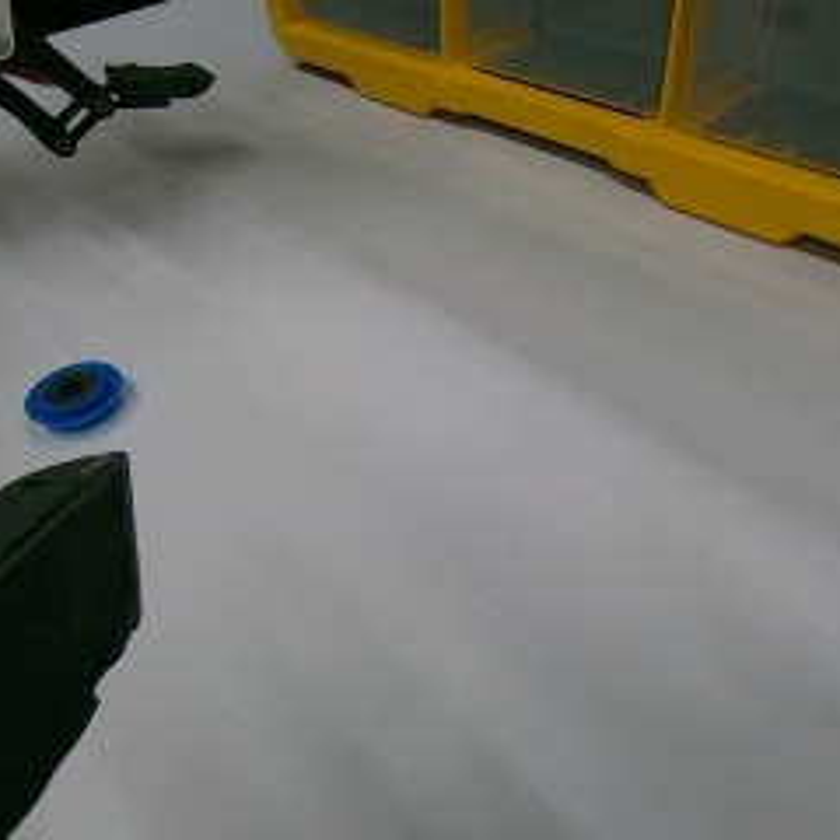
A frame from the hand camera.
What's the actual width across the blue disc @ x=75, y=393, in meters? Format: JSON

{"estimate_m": 0.030}

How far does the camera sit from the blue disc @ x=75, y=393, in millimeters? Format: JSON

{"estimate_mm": 235}

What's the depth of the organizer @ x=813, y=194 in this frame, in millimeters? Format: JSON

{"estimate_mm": 257}

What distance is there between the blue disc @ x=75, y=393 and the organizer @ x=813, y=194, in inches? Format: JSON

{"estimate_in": 9.9}

